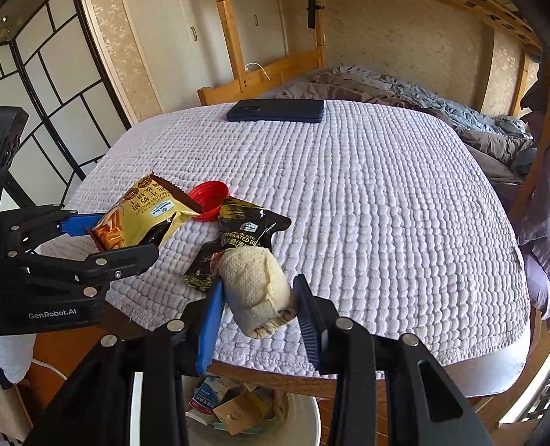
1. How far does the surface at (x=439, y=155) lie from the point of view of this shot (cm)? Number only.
25.4
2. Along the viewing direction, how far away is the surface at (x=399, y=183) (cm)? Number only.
22.6
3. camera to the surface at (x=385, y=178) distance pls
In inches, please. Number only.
9.2
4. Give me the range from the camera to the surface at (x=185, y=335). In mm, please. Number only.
70
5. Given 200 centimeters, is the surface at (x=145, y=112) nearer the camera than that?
Yes.
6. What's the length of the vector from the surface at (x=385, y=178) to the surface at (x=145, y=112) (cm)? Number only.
151.7
